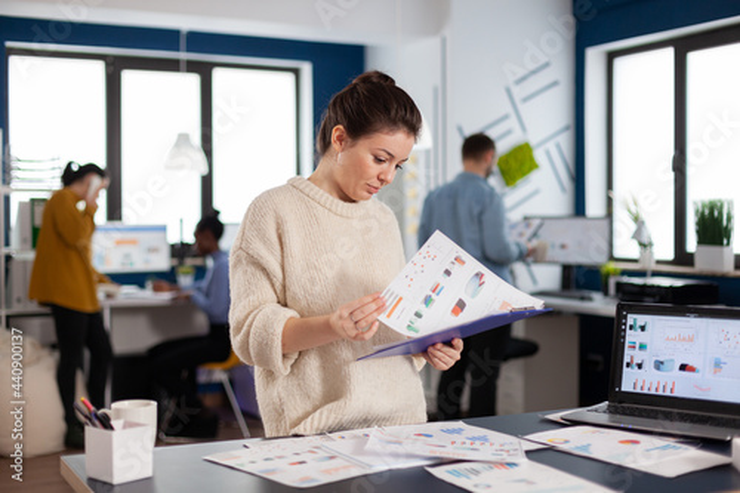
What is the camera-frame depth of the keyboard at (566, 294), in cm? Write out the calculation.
Edge pixels: (533, 293), (593, 298)
Real size parallel to the image plane: about 33.9 cm
Size in the image = sqrt((593 - 533)^2 + (298 - 293)^2) = 60 px
Focal length: about 850 px
Depth = focal length * real size / size in the image = 850 * 33.9 / 60 = 480.2 cm
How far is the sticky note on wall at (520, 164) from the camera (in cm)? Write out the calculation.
Edge pixels: (500, 174), (533, 152)
Real size parallel to the image plane: about 24.8 cm
Size in the image = sqrt((533 - 500)^2 + (174 - 152)^2) = 40 px
Depth = focal length * real size / size in the image = 850 * 24.8 / 40 = 527.0 cm
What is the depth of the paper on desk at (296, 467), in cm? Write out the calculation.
Edge pixels: (213, 463), (356, 463)
Real size parallel to the image plane: about 24.5 cm
Size in the image = 356 - 213 = 143 px
Depth = focal length * real size / size in the image = 850 * 24.5 / 143 = 145.6 cm
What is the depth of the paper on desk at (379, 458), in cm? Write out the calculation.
Edge pixels: (323, 445), (437, 461)
Real size parallel to the image plane: about 20.1 cm
Size in the image = sqrt((437 - 323)^2 + (461 - 445)^2) = 115 px
Depth = focal length * real size / size in the image = 850 * 20.1 / 115 = 148.6 cm
